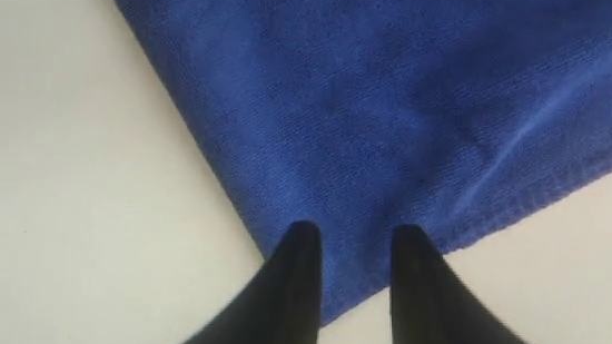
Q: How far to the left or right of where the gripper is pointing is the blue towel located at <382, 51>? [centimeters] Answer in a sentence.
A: The lateral offset of the blue towel located at <382, 51> from the gripper fingertips is 1.1 centimetres to the right.
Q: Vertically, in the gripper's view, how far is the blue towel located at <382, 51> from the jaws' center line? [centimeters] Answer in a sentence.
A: The vertical component of the blue towel located at <382, 51>'s offset from the gripper axis, in the wrist image, is 2.8 centimetres up.
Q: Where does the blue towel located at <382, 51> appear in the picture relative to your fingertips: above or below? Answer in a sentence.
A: In the picture, the blue towel located at <382, 51> is above the fingertips.
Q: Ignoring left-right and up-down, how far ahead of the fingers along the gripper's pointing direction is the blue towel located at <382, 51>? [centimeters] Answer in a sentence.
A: Ignoring sideways offset, the blue towel located at <382, 51> is ahead of the fingertips along the gripper's pointing direction by 8.0 centimetres.
